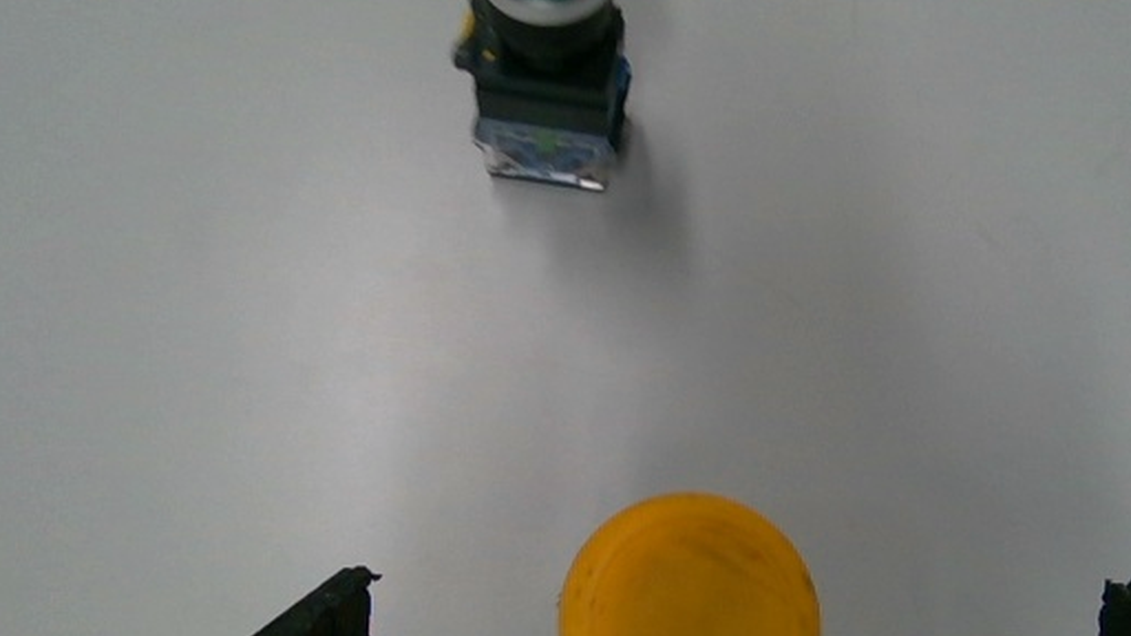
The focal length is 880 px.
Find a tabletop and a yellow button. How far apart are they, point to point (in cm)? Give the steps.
Tabletop: at (1006, 259), depth ≈ 23.3 cm
Yellow button: at (690, 626), depth ≈ 12.0 cm
Difference in the image plane ≈ 11.2 cm
Depth difference = 23.3 - 12.0 = 11.3 cm
Distance = √(difference in the image plane² + depth difference²) = √(11.2² + 11.3²) = 15.9 cm
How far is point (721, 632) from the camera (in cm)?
12.0
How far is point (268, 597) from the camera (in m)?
0.19
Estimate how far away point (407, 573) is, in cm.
19.4
